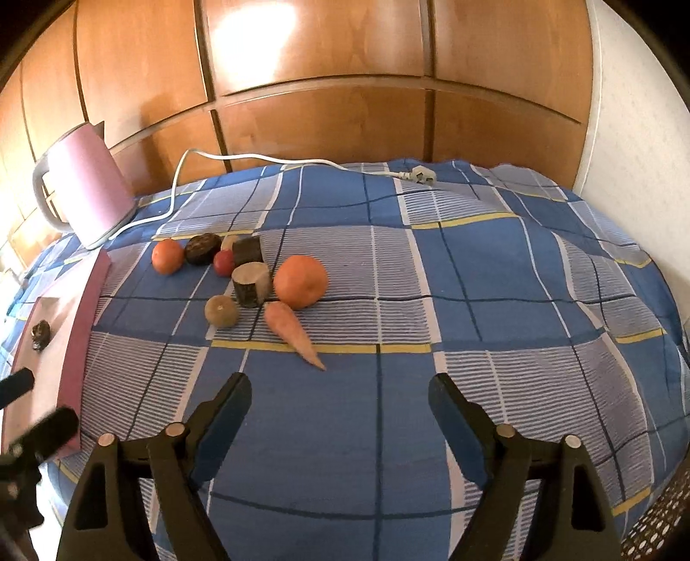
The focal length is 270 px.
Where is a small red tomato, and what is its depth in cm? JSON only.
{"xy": [223, 262], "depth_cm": 22.9}
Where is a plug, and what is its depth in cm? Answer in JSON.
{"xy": [421, 174], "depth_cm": 32.5}
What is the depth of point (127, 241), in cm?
31.5
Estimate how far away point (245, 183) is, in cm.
38.7
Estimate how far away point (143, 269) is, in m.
0.259
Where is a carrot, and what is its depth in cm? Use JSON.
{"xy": [293, 333], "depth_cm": 17.3}
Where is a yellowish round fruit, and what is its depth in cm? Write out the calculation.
Pixel: (221, 312)
Edge pixels: (222, 294), (222, 329)
Size in pixels = 329 − 294 = 35 px
Physical size ≈ 2.6 cm
Distance = focal length × physical size ÷ size in pixels = 270 × 2.6 ÷ 35 = 20.1 cm
